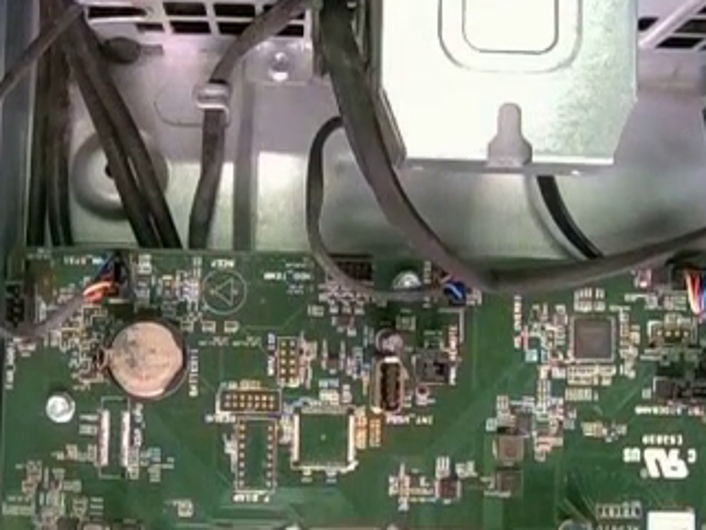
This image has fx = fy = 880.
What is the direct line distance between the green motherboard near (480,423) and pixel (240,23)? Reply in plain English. My estimate is 12.9 cm.
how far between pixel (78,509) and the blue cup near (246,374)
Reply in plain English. No blue cup in view, so I can't say.
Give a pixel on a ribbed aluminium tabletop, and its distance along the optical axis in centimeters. I don't see the ribbed aluminium tabletop anywhere in the frame.
